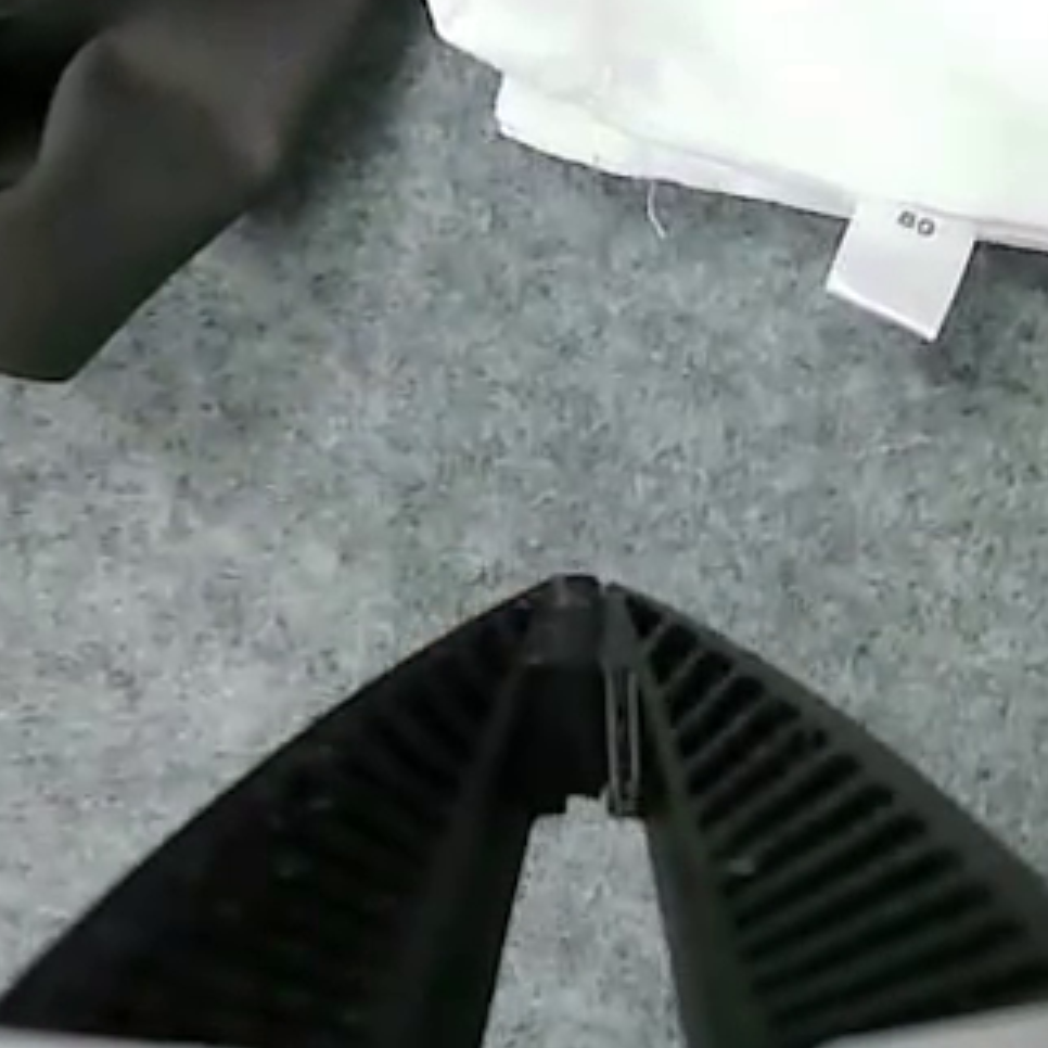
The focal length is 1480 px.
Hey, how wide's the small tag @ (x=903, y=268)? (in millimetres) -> 16 mm
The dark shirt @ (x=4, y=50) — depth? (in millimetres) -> 175 mm
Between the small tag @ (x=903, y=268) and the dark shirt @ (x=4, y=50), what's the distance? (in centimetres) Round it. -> 11 cm
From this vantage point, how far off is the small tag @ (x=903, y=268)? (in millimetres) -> 186 mm
